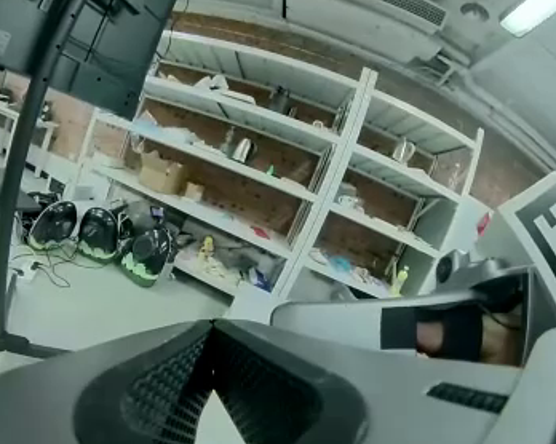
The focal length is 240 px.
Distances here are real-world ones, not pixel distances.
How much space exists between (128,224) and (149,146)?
3.484ft

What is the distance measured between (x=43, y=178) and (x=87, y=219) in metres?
2.03

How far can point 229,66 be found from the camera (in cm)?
193.2

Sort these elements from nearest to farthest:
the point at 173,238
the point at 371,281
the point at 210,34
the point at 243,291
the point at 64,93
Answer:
1. the point at 64,93
2. the point at 243,291
3. the point at 173,238
4. the point at 371,281
5. the point at 210,34

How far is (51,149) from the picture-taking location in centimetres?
219.8

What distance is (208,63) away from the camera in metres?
1.96

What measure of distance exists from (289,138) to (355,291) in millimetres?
1417

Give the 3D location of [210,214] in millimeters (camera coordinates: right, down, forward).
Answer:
(-478, -50, 1680)

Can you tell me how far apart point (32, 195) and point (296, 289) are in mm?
2308

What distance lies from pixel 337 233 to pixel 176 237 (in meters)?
1.51

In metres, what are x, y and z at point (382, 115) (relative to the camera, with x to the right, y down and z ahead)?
(0.890, -0.843, 1.917)

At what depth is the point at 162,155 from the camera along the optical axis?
2228 millimetres

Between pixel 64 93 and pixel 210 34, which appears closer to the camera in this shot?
pixel 64 93

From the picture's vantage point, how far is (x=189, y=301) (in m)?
1.62

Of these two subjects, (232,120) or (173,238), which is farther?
(232,120)

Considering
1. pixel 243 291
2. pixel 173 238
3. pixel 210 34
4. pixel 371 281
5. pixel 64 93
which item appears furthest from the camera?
pixel 210 34

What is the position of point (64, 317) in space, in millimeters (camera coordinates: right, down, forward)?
(-1001, 501, 848)

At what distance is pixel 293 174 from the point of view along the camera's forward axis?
2318 millimetres

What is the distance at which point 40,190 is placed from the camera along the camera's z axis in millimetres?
1829

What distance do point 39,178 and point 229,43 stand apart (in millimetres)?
2838

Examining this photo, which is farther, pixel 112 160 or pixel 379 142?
pixel 379 142

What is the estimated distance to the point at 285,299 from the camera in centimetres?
174.5

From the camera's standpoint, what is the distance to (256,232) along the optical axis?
179.4 centimetres
